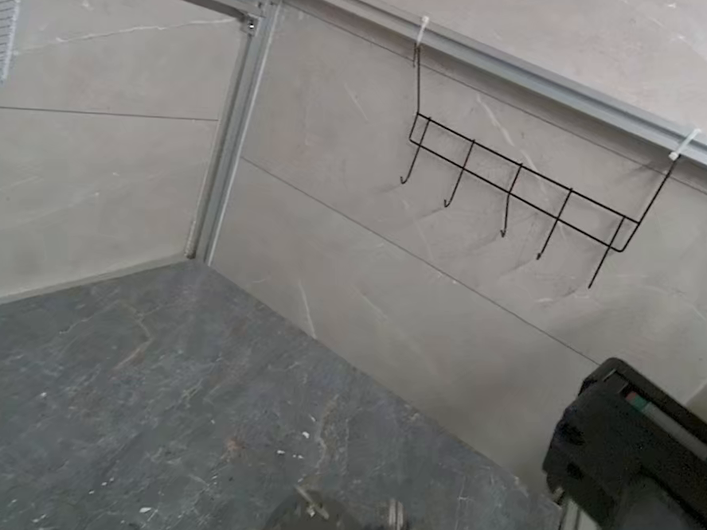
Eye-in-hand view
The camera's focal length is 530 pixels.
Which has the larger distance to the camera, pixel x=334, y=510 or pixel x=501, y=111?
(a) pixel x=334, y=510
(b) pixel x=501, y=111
b
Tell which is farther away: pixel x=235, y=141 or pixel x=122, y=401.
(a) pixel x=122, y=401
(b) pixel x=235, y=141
b
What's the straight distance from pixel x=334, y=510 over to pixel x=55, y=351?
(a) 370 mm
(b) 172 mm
a
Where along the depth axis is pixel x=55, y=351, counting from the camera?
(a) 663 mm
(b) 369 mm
a
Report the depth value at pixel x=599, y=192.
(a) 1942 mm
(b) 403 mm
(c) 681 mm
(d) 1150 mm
c
